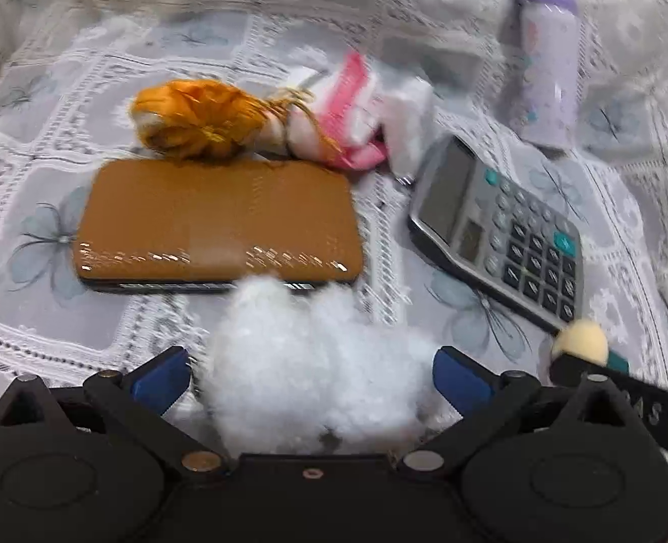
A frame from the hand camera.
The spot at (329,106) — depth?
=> Its depth is about 20 cm.
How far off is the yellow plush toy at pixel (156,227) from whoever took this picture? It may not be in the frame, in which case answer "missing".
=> missing
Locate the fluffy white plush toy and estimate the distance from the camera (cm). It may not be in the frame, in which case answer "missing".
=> (316,373), 12 cm
